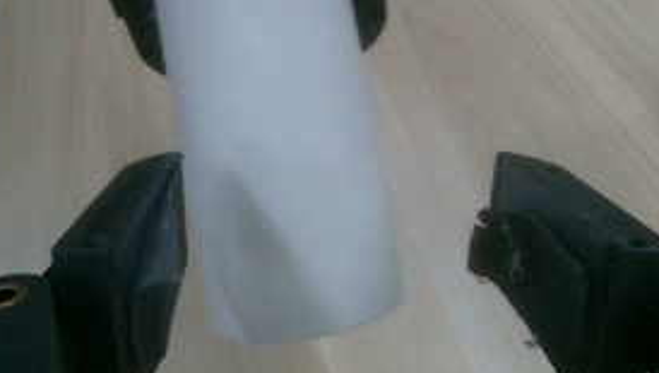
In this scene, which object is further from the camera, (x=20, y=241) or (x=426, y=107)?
(x=426, y=107)

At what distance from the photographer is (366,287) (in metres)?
0.112

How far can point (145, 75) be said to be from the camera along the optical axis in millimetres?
274

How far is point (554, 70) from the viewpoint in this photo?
280 mm

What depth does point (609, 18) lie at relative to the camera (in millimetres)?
302

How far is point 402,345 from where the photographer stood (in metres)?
0.203

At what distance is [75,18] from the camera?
0.298 meters

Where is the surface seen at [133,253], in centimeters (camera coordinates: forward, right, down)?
(7.1, -2.7, 0.9)

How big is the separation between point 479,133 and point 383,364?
0.120m

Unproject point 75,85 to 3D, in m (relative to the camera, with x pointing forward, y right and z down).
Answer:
(0.270, -0.137, -0.055)

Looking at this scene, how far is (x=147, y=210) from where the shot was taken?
7.8 centimetres

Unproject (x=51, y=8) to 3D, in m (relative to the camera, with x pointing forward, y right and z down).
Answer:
(0.302, -0.171, -0.109)

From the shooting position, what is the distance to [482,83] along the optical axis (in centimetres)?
27.5

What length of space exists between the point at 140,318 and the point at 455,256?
0.556 ft

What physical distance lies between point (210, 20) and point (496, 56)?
21.7 centimetres

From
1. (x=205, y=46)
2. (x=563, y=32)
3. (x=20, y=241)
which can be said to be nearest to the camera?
(x=205, y=46)

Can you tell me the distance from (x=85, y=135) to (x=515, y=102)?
0.217 meters

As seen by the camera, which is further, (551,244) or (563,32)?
(563,32)

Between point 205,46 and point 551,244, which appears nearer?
point 551,244

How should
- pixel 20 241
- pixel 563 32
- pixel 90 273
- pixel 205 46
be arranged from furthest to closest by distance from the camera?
pixel 563 32 → pixel 20 241 → pixel 205 46 → pixel 90 273

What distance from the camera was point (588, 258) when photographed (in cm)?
7.2

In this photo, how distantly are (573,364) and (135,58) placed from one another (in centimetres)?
26.5

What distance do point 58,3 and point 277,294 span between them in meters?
0.285
